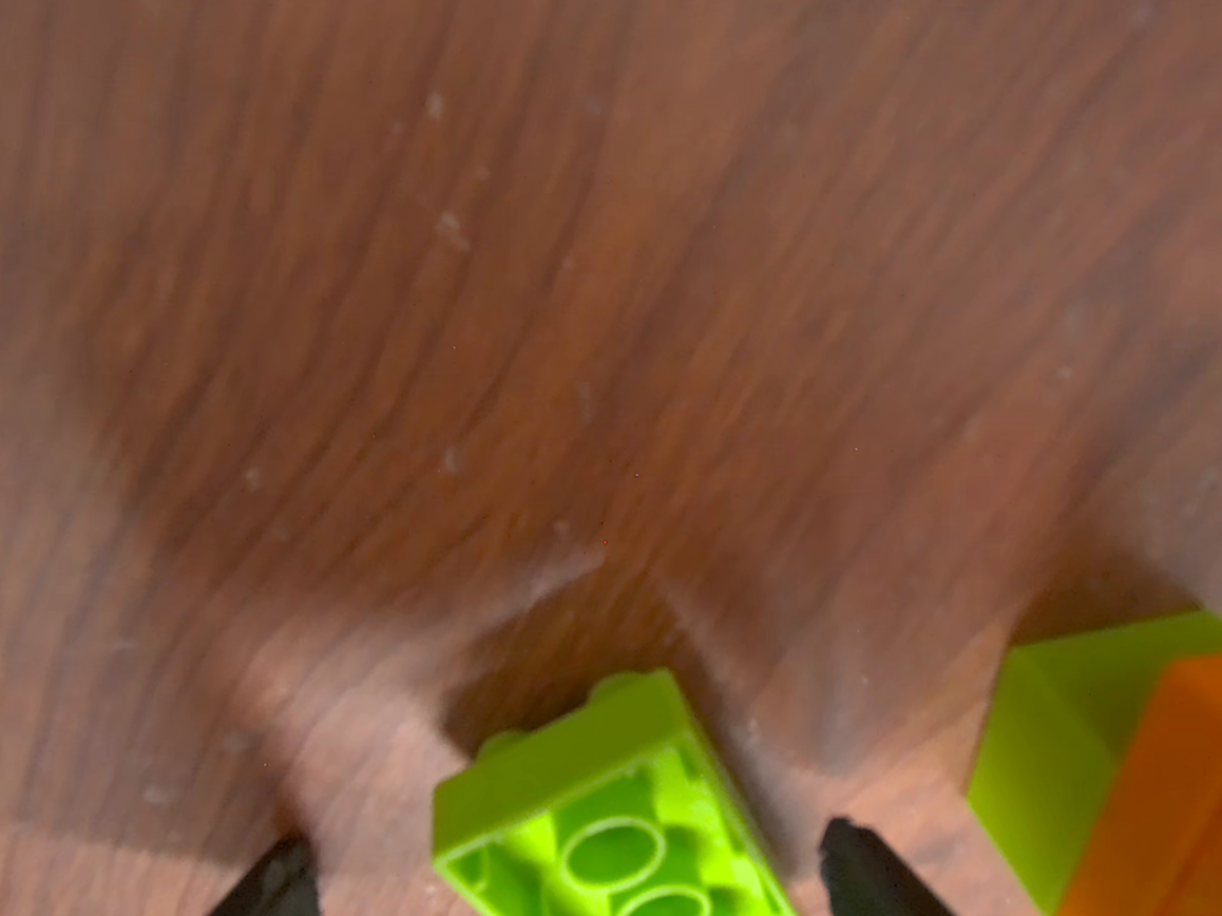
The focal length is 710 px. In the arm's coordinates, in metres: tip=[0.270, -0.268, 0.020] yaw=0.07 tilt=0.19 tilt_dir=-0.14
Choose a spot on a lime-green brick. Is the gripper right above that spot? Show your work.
Lime-green brick: pixel (635, 885)
Going straight down, the gripper lands at: (581, 854)
Gap right in the picture: about 0.006 m
Gap up in the picture: about -0.001 m
Picture right, in the arm's axes = (cos(yaw), sin(yaw)) = (cos(0.07), sin(0.07)) = (0.998, 0.070)
Picture up, in the arm's axes = (-sin(yaw), cos(yaw)) = (-0.070, 0.998)
Move = gap right * picture right + gap up * picture up = 0.006 * (0.998, 0.070) + (-0.001) * (-0.070, 0.998) = (0.006, -0.001) m
New position = tip + move = (0.270, -0.268) + (0.006, -0.001) = (0.276, -0.269) m
Length of the move = sqrt(0.006^2 + (-0.001)^2) = 0.006 m
Lined up (within 0.02 m)? 0.006 < 0.02, so yes
